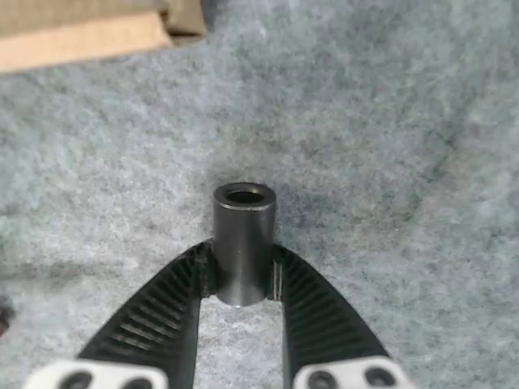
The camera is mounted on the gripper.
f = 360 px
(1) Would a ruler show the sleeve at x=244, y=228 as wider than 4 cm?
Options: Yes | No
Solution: No
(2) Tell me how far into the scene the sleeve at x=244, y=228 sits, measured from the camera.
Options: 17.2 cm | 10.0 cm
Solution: 10.0 cm
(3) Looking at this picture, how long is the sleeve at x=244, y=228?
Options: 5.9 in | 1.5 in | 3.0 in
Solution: 1.5 in
